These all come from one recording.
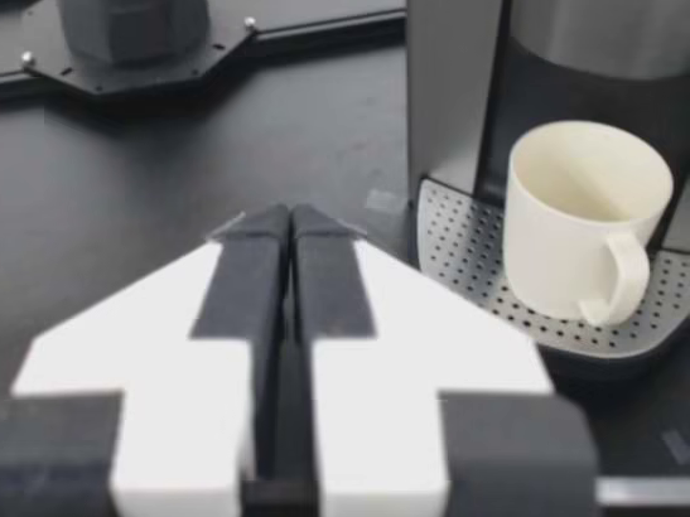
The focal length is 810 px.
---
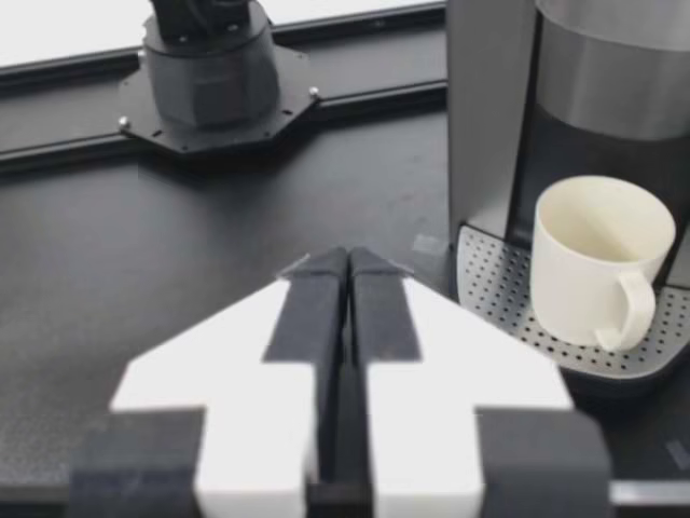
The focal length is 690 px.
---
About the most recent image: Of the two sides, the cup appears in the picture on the right.
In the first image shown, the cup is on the right.
